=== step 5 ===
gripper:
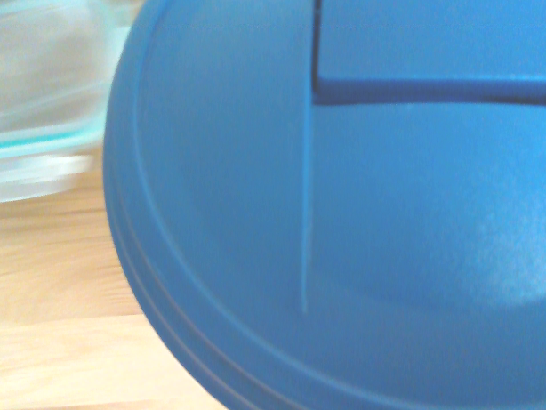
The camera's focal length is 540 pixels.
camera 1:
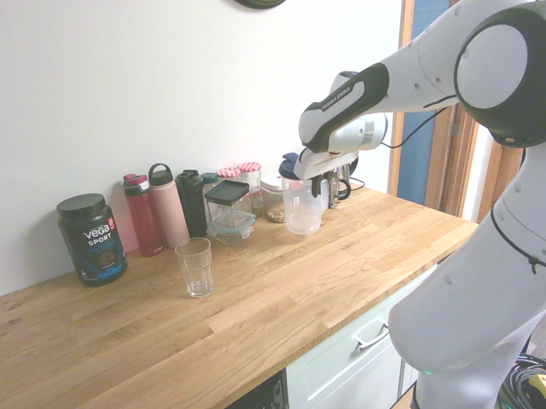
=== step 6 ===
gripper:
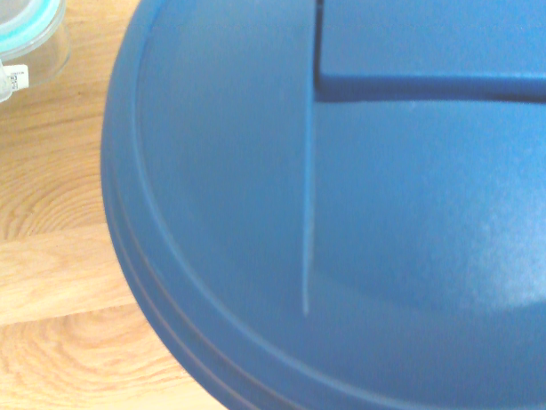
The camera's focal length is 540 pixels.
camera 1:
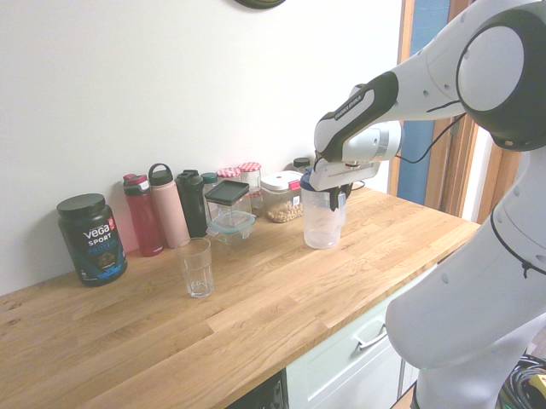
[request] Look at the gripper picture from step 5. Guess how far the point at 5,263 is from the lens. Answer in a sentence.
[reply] In camera coordinates, the point at 5,263 has a depth of 0.339 m.
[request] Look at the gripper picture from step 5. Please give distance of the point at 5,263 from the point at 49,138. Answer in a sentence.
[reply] The segment joining the point at 5,263 and the point at 49,138 has a length of 0.086 m.
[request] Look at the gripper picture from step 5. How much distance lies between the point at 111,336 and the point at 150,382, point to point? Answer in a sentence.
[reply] Going straight from the point at 111,336 to the point at 150,382 covers 0.036 m.
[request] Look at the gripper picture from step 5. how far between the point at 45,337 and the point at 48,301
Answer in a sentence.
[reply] From the point at 45,337 to the point at 48,301 it is 0.022 m.
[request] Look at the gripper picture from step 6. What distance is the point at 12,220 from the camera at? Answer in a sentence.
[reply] Seen from the camera, the point at 12,220 lies at a depth of 0.317 m.
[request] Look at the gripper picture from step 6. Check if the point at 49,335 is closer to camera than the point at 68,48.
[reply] yes
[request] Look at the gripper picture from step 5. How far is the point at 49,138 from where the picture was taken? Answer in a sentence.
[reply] Relative to the camera, the point at 49,138 sits at a depth of 0.317 m.
